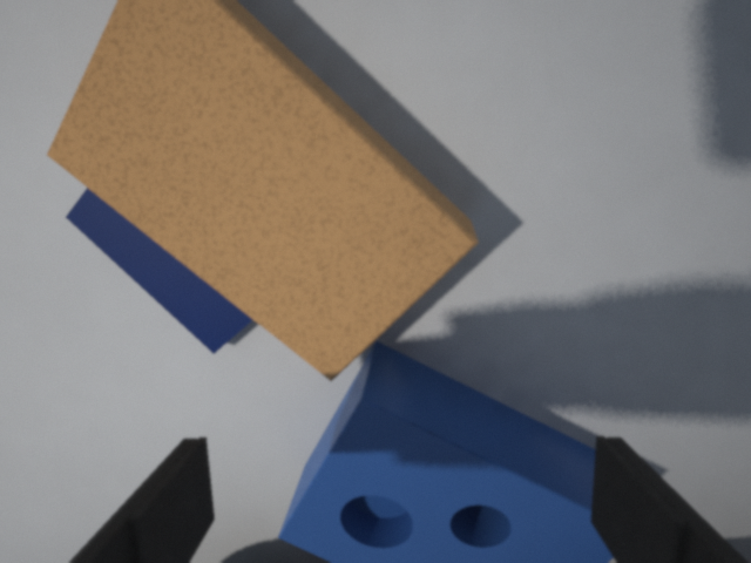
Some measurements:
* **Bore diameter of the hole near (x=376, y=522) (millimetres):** 25 mm
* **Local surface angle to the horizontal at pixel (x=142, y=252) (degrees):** 0°
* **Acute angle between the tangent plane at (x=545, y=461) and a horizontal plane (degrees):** 90°
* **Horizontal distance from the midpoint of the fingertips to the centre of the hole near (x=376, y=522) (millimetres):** 45 mm
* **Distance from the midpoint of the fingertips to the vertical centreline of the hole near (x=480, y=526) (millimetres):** 48 mm
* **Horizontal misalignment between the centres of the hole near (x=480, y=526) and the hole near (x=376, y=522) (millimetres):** 34 mm
